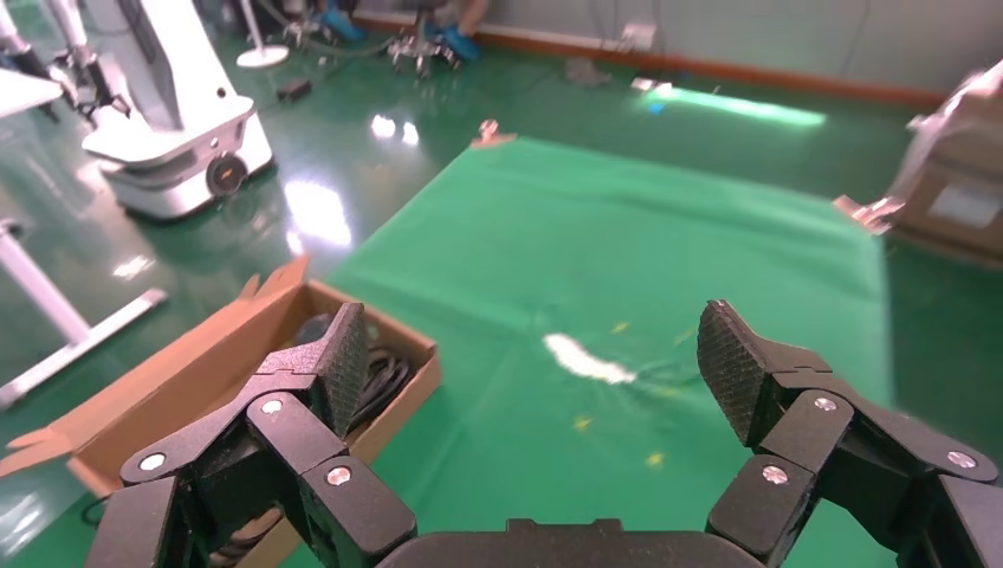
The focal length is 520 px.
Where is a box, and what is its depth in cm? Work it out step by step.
Pixel: (949, 218)
Opposite edges: (946, 251), (962, 172)
Size in pixels = √((962 - 946)² + (251 - 172)²) = 81 px
Physical size ≈ 26.5 cm
Distance from the camera = focal length × physical size / size in pixels = 520 × 26.5 / 81 = 170.1 cm
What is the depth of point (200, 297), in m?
1.733
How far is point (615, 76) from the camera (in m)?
2.899
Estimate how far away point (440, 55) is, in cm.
327.8
